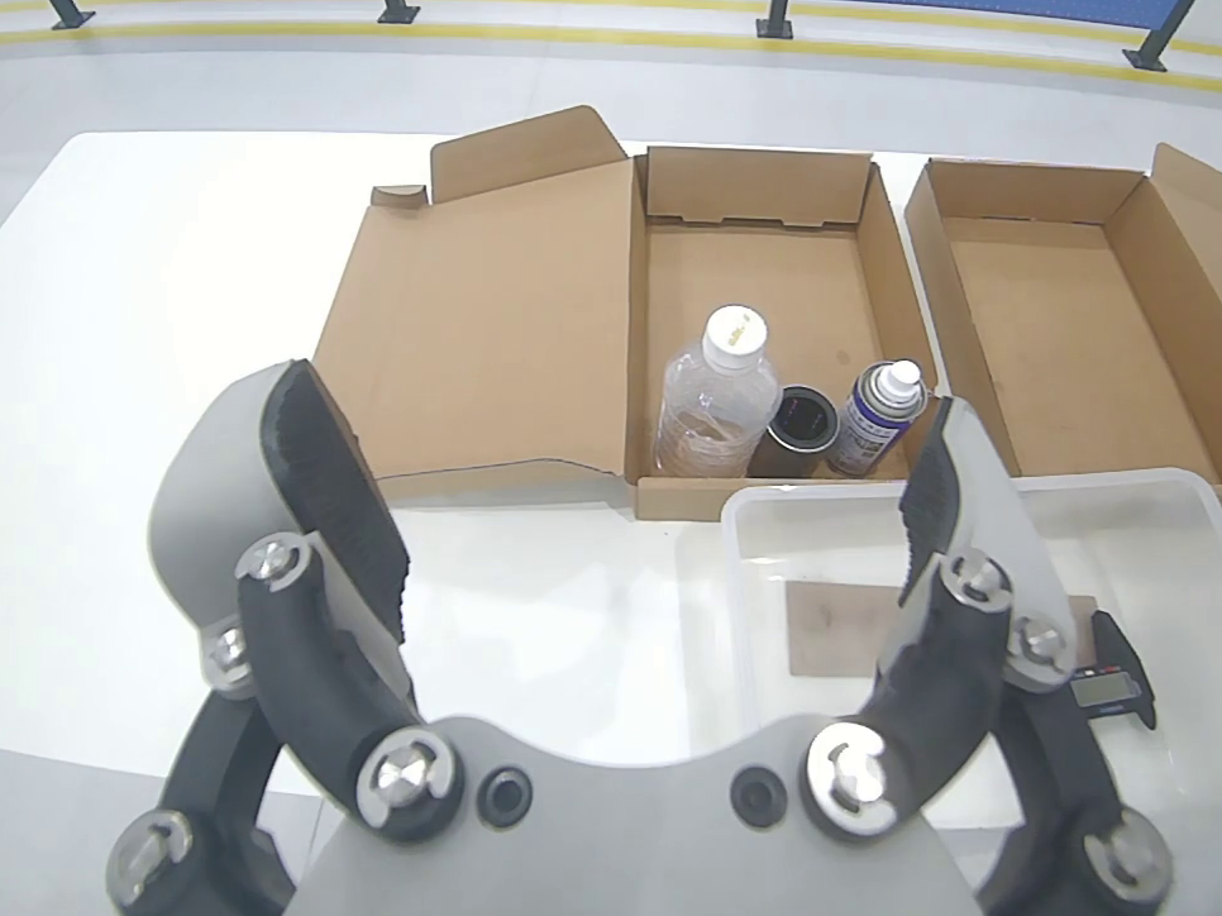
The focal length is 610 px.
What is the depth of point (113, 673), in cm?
37.6
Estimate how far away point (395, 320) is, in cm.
51.6
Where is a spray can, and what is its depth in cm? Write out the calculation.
Location: (888, 396)
Endpoints: (849, 394), (899, 437)
Apparent span = √((899 − 849)² + (437 − 394)²) = 66 px
True span ≈ 4.1 cm
Depth = focal length × true span ÷ apparent span = 610 × 4.1 ÷ 66 = 37.9 cm
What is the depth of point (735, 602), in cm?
32.8
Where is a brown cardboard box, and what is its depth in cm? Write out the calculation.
Location: (506, 327)
Endpoints: (338, 290), (926, 338)
Apparent span = √((926 − 338)² + (338 − 290)²) = 590 px
True span ≈ 49.5 cm
Depth = focal length × true span ÷ apparent span = 610 × 49.5 ÷ 590 = 51.2 cm
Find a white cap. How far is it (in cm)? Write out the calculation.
Location: (736, 335)
Endpoints: (725, 372), (742, 306)
Apparent span = √((742 − 725)² + (372 − 306)²) = 68 px
True span ≈ 3.4 cm
Depth = focal length × true span ÷ apparent span = 610 × 3.4 ÷ 68 = 30.5 cm
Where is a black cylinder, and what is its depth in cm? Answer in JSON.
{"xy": [803, 428], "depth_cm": 41.2}
